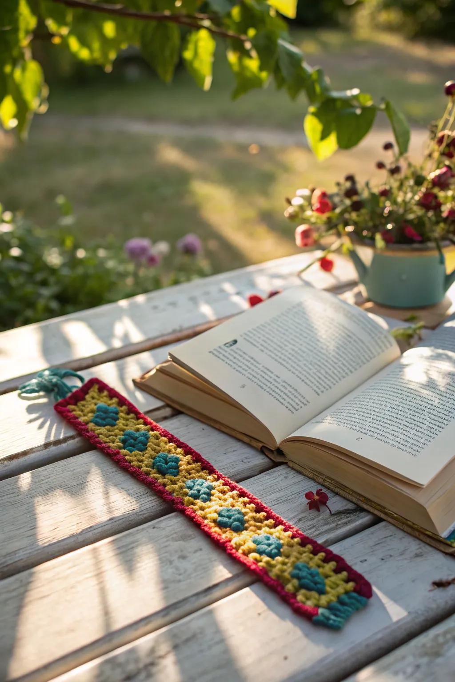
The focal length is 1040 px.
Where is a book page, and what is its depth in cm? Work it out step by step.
Pixel: (290, 355)
Opposite edges: (175, 361), (394, 341)
Size in pixels = sqrt((394 - 175)^2 + (361 - 341)^2) = 220 px
True size: about 13.8 cm
Depth = focal length * true size / size in pixels = 1040 * 13.8 / 220 = 65.2 cm
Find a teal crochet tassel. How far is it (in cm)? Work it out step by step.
Pixel: (51, 383)
Opposite edges: (19, 388), (83, 378)
Size in pixels = sqrt((83 - 19)^2 + (388 - 378)^2) = 65 px
True size: about 4.2 cm
Depth = focal length * true size / size in pixels = 1040 * 4.2 / 65 = 67.2 cm
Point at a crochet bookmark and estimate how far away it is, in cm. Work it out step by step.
Pixel: (215, 503)
Opposite edges: (43, 372), (357, 609)
Size in pixels = sqrt((357 - 43)^2 + (609 - 372)^2) = 393 px
True size: about 21.0 cm
Depth = focal length * true size / size in pixels = 1040 * 21.0 / 393 = 55.6 cm
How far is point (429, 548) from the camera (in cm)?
53.1
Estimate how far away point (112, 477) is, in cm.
58.4
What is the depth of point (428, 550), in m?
0.530
